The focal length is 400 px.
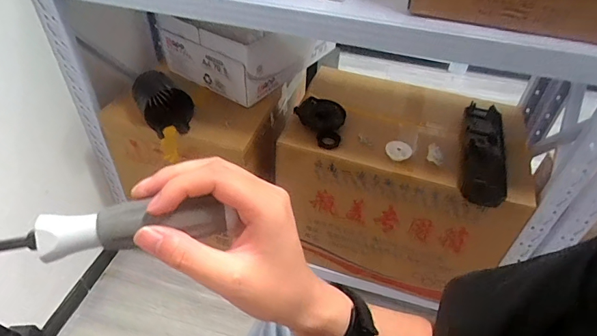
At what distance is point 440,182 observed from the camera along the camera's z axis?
0.876 metres

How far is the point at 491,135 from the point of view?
0.973 metres

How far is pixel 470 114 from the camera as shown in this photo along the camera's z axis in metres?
1.004

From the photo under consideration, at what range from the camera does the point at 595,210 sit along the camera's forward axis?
77.5 cm

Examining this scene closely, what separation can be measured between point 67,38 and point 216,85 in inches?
14.52

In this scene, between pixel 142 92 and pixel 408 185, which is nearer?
pixel 408 185

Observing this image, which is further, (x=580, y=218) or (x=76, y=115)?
(x=76, y=115)

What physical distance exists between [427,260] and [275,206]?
0.885 m

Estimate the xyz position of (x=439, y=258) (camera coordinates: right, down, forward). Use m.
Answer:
(0.361, 0.232, 1.014)

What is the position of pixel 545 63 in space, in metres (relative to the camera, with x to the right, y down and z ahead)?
(0.418, -0.176, 0.670)

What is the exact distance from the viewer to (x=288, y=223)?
9.92 inches

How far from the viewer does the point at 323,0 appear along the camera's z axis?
717 mm

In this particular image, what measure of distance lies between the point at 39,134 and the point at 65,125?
0.081 meters

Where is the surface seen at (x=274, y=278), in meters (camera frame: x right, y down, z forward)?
(-0.014, 0.068, 0.243)

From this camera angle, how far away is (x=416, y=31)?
671 millimetres

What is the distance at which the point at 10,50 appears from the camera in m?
0.996

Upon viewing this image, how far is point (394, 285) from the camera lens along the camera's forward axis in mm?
1164

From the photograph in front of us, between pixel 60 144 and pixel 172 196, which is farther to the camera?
pixel 60 144

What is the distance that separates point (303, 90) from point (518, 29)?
0.802 m

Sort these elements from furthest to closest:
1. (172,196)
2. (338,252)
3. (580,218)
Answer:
(338,252)
(580,218)
(172,196)

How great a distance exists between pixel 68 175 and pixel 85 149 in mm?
109

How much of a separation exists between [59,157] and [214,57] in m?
0.570

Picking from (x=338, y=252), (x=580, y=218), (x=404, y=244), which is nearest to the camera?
(x=580, y=218)
